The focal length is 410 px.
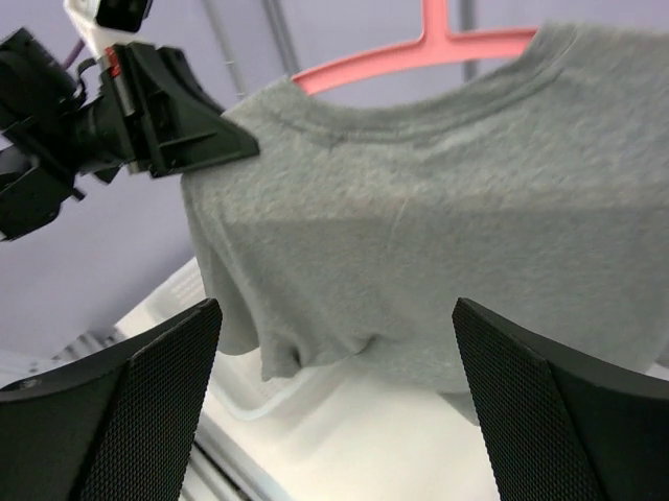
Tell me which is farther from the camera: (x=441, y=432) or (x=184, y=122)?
(x=441, y=432)

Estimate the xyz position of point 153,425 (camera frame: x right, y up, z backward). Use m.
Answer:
(-0.044, -0.040, -0.096)

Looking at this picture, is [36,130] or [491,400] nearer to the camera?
[491,400]

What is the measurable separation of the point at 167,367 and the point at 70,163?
0.324 metres

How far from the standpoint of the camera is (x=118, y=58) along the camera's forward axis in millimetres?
288

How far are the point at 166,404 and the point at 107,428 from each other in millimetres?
27

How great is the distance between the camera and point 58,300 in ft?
2.552

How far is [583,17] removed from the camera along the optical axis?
0.568m

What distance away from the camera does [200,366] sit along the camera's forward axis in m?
0.128

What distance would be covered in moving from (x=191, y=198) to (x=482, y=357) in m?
0.266

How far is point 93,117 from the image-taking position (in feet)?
1.036

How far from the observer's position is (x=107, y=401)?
0.077 m

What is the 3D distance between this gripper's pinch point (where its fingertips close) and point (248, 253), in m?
0.193

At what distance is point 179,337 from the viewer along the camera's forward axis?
0.368ft

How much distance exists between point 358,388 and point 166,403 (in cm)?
52.6

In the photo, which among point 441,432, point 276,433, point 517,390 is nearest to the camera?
point 517,390

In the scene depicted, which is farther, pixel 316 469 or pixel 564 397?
pixel 316 469

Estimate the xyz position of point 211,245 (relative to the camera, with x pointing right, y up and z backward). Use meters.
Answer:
(-0.105, 0.008, -0.339)

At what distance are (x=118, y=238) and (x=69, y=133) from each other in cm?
55.0

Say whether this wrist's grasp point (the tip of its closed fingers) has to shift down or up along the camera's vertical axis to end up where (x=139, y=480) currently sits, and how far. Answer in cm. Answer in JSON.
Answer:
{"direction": "down", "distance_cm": 3.1}

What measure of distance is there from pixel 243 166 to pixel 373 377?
16.10 inches

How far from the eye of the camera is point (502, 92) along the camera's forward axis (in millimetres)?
254

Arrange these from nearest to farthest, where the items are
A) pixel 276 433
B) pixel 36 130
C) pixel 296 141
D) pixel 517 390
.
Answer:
pixel 517 390
pixel 296 141
pixel 36 130
pixel 276 433

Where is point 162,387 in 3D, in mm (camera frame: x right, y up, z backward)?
(-44, -33, -101)

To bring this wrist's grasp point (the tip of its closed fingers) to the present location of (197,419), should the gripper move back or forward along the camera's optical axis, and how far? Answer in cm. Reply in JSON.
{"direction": "back", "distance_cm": 2.3}

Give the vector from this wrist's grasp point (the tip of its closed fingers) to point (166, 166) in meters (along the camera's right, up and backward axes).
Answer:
(-0.130, 0.087, -0.163)

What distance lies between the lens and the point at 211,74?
2.843 ft
